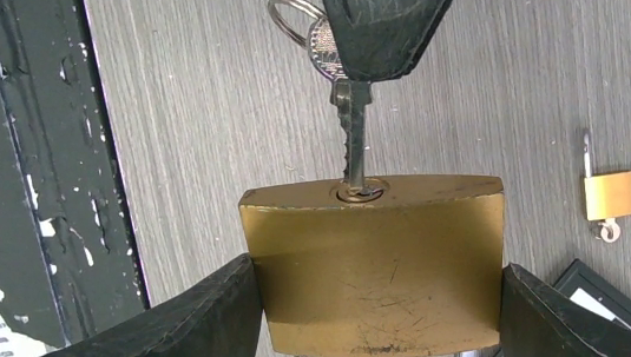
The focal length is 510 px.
How far is pixel (x=471, y=159) from where the picture was taken?
Answer:
approximately 35.0cm
Please determine whether pixel (x=320, y=46) is closer to the camera than pixel (x=530, y=116).
Answer:
yes
What distance is pixel (x=547, y=217) from the camera at?
Answer:
approximately 34.8cm
Quick one: pixel (x=8, y=68) or pixel (x=416, y=303), which is farther out from the camera?
Answer:
pixel (x=8, y=68)
Length of the straight line joining pixel (x=547, y=217) and pixel (x=320, y=46)?
Answer:
approximately 29.2cm
depth from camera for pixel (x=353, y=78)
Answer:
approximately 11.2cm
Give the 3D distance separating pixel (x=8, y=68) and pixel (x=416, y=303).
Answer:
approximately 35.3cm
